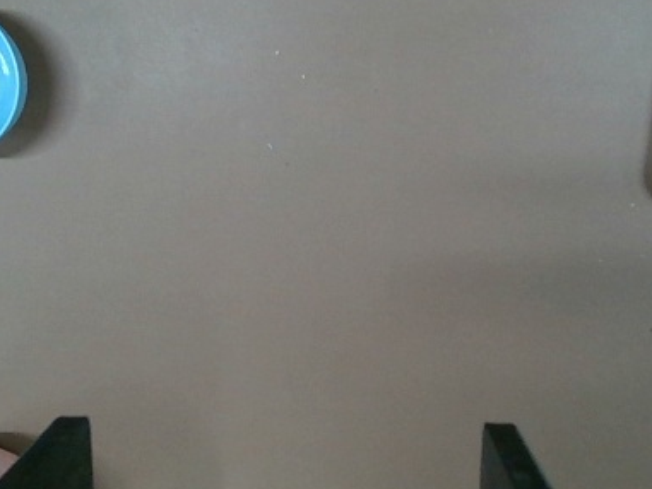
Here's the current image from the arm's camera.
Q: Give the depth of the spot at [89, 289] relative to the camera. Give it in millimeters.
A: About 650mm.
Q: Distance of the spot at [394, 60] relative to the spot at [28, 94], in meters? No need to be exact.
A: That's roughly 0.34m.
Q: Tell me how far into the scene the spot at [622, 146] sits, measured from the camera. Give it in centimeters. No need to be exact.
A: It's roughly 61cm from the lens.
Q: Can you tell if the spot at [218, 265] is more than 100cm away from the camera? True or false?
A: false
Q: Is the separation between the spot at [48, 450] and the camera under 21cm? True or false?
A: true
